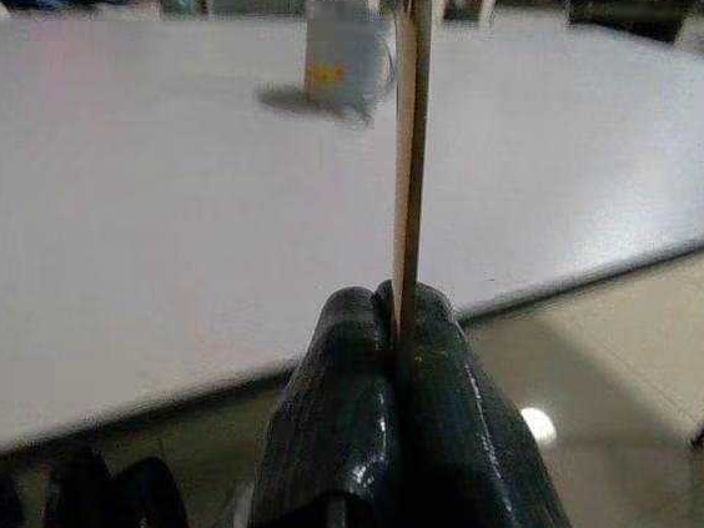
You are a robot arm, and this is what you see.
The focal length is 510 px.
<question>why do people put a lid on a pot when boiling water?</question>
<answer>Keeps heat in, boils faster</answer>
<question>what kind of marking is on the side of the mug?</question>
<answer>There's a small yellow patch on its side.</answer>
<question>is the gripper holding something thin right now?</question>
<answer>Yes, a thin stick-like piece</answer>
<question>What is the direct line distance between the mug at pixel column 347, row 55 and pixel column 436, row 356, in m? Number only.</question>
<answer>0.419</answer>
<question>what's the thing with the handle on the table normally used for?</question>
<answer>Drinking, usually hot drinks</answer>
